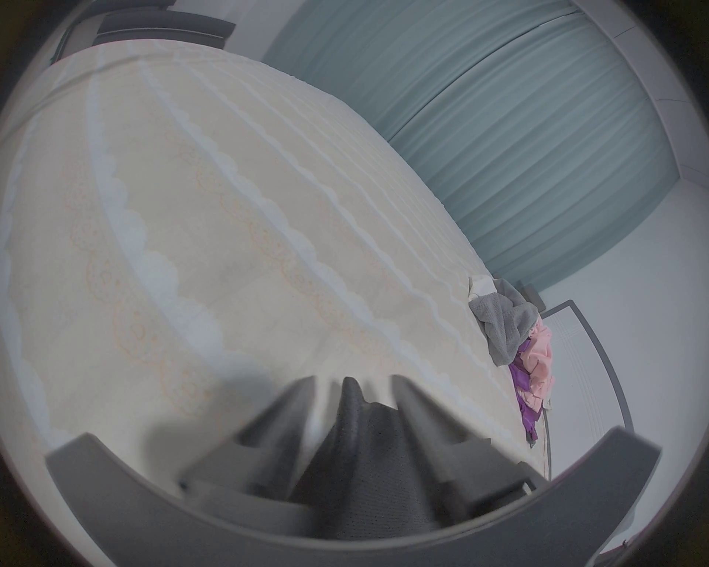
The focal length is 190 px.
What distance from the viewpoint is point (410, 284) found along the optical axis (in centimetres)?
19.3

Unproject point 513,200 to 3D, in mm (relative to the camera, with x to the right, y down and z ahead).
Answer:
(1117, -584, 1034)

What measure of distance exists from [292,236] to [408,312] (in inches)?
4.48

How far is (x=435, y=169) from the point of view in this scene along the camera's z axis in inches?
45.99

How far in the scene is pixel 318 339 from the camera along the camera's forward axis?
3.79 inches

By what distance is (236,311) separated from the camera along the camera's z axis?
0.250ft

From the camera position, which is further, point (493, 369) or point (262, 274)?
point (493, 369)

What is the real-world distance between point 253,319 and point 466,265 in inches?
21.89

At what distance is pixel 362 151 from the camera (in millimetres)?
366

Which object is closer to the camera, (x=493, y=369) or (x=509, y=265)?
(x=493, y=369)

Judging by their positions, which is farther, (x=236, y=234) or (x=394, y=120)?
(x=394, y=120)

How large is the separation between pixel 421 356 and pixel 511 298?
358 mm

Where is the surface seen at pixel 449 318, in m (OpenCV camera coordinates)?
(0.120, 0.043, 0.224)

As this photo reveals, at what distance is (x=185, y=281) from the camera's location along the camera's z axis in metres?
0.066

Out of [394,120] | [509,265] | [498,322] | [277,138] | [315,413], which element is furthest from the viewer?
[509,265]

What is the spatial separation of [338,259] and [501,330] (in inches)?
13.60

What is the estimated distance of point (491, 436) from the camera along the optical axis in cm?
16.9

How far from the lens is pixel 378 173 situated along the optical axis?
0.344m

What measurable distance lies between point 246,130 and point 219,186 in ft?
0.325

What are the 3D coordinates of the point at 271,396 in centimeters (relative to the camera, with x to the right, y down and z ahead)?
(-3.3, 4.6, 6.7)

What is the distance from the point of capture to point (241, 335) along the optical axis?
7.3 cm

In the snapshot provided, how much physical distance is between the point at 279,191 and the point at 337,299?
0.300ft

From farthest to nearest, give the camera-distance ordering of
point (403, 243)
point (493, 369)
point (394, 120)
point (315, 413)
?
point (394, 120) > point (493, 369) > point (403, 243) > point (315, 413)
